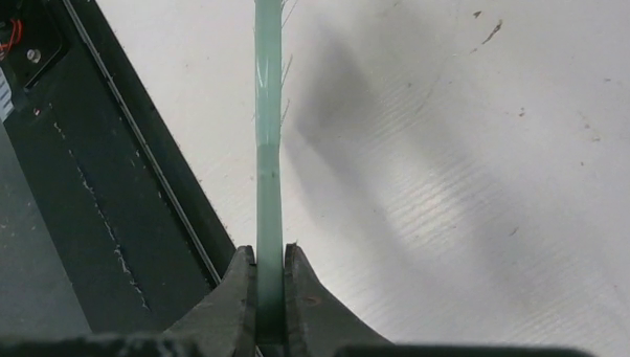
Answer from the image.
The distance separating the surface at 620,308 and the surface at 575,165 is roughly 3.3 inches.
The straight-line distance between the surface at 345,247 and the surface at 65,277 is 10.7 inches.
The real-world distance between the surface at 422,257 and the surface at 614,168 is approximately 4.7 inches.
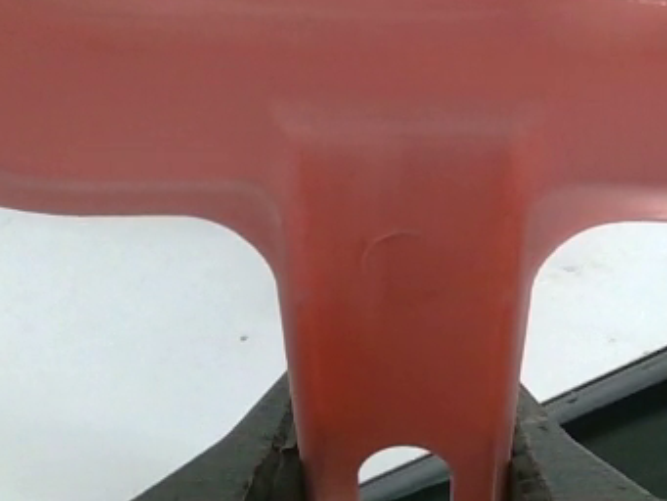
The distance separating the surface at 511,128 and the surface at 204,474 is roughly 2.0 inches.
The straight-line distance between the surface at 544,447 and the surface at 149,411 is 7.5 inches.
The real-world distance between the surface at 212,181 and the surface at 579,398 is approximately 7.0 inches.
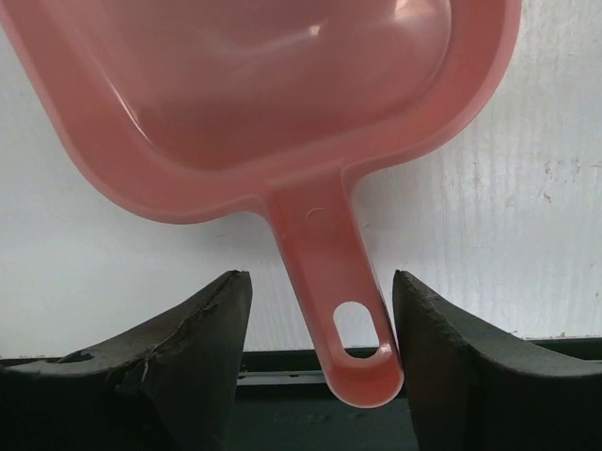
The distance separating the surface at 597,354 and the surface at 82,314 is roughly 9.6 inches.
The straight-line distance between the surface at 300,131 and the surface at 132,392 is 4.1 inches.
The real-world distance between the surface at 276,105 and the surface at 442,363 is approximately 3.9 inches.
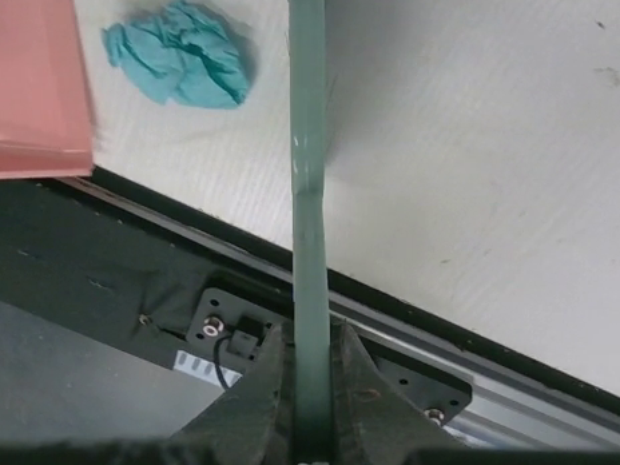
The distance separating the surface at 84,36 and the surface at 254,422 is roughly 10.2 inches.
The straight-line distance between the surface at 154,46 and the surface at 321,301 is 7.3 inches.
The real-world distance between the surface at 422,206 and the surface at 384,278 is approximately 2.3 inches.
